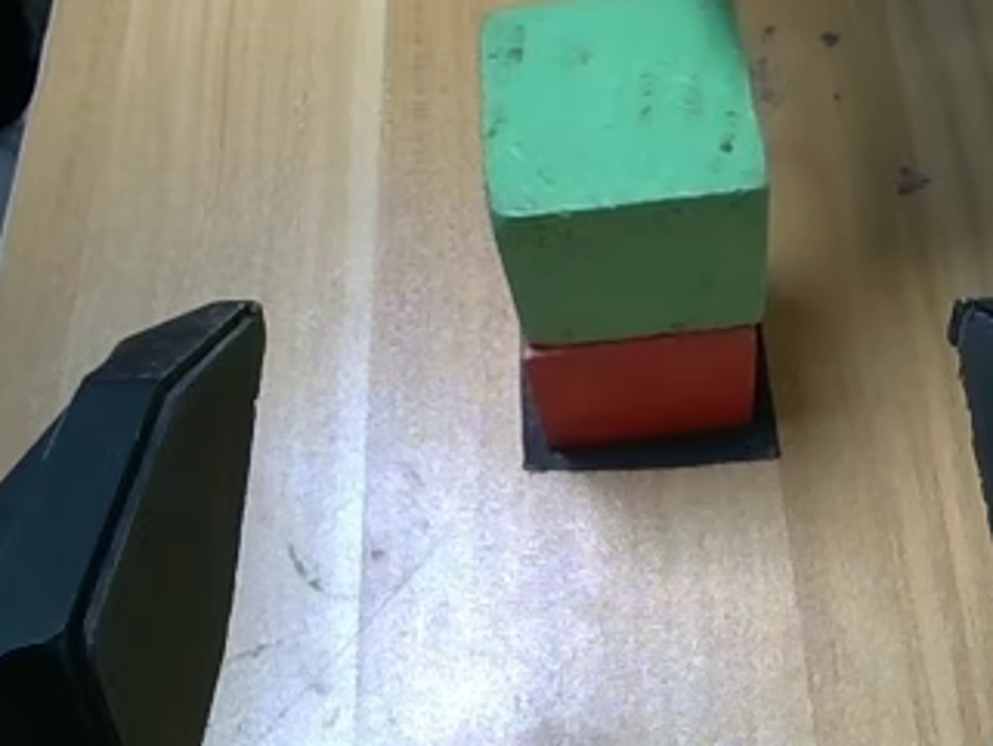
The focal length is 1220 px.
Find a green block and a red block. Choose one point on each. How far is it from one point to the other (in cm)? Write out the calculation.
Green block: at (626, 156), depth ≈ 17.7 cm
Red block: at (672, 382), depth ≈ 21.3 cm
Offset in the image plane ≈ 3.7 cm
Depth offset = 21.3 − 17.7 = 3.6 cm
Straight-line distance = √(offset in the image plane² + depth offset²) = √(3.7² + 3.6²) = 5.2 cm
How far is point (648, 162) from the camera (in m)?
0.176
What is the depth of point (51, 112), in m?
0.297
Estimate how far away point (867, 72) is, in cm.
26.8
